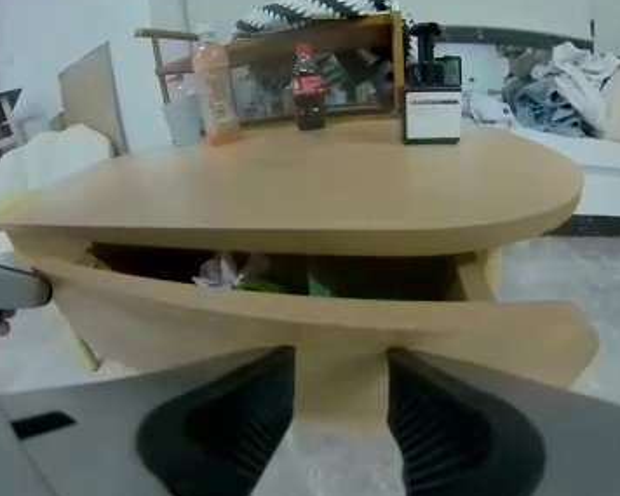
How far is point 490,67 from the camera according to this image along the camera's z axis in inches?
31.11

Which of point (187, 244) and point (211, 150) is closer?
point (187, 244)

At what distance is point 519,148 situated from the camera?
8.96 inches

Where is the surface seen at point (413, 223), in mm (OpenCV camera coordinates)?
(51, -12, 122)

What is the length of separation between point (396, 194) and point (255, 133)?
48.3 cm

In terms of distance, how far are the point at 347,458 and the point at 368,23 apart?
2.734ft

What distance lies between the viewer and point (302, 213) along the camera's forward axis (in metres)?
0.151

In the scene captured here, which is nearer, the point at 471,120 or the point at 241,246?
the point at 241,246

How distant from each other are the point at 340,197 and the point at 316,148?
17.2 centimetres

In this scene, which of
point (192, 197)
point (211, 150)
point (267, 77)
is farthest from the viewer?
point (267, 77)

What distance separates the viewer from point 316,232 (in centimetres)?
13.2

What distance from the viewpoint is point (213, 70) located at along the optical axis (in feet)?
1.280

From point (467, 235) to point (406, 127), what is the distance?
0.653 ft

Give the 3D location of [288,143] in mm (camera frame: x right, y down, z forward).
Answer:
(-35, -155, 375)

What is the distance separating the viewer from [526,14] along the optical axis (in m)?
0.534

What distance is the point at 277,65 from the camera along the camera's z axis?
0.747 meters

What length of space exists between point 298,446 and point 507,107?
3.815 feet

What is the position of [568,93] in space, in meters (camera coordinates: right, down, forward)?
(0.840, -0.499, 0.529)

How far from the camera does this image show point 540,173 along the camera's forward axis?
15.8 centimetres

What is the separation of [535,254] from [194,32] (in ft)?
5.691

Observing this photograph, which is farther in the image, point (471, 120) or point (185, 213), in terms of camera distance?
point (471, 120)

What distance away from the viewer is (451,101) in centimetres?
23.3

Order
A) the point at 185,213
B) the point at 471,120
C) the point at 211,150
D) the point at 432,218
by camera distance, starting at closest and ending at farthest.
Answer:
the point at 432,218, the point at 185,213, the point at 211,150, the point at 471,120
